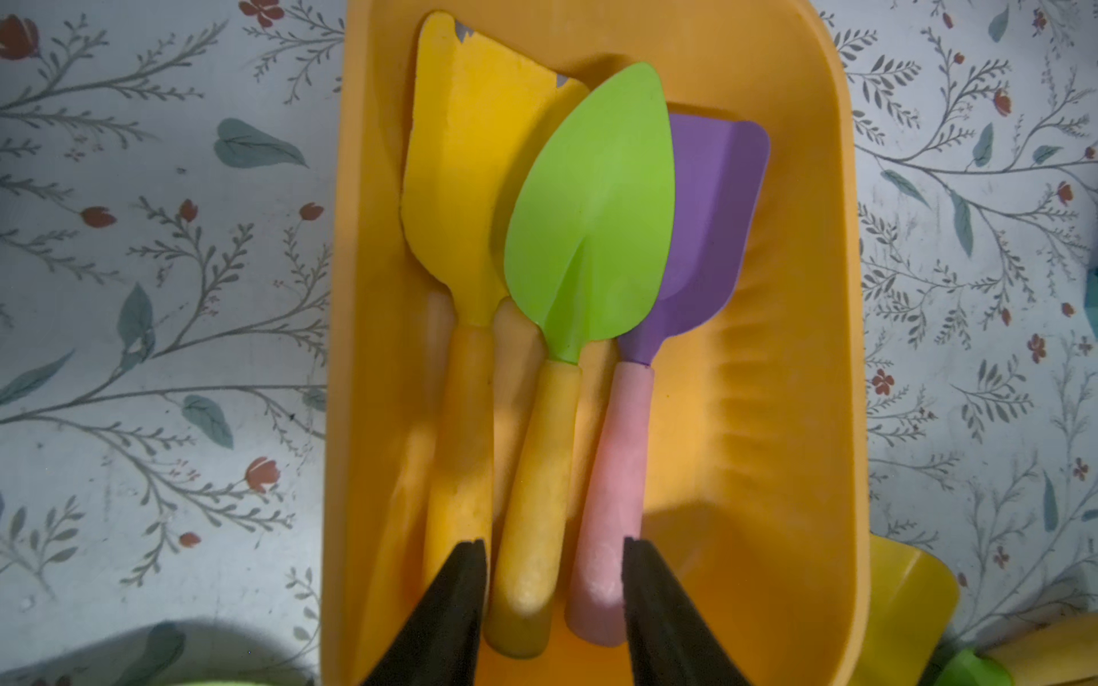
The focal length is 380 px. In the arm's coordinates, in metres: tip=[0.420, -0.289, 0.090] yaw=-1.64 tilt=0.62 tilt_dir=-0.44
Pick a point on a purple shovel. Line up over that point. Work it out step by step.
Purple shovel: pixel (722, 151)
Where the gripper would land: (512, 499)
Offset right in the picture: about 0.085 m
Offset up in the picture: about 0.130 m
Picture right, in the arm's axes = (cos(yaw), sin(yaw)) = (cos(-1.64), sin(-1.64)) = (-0.069, -0.998)
Picture up, in the arm's axes = (-sin(yaw), cos(yaw)) = (0.998, -0.069)
Move = offset right * picture right + offset up * picture up = 0.085 * (-0.069, -0.998) + 0.130 * (0.998, -0.069) = (0.124, -0.094) m
Goal = tip + move = (0.420, -0.289) + (0.124, -0.094) = (0.544, -0.383) m
Distance to move = sqrt(0.124^2 + (-0.094)^2) = 0.156 m
Already lined up (within 0.02 m)? 0.156 >= 0.02, so no
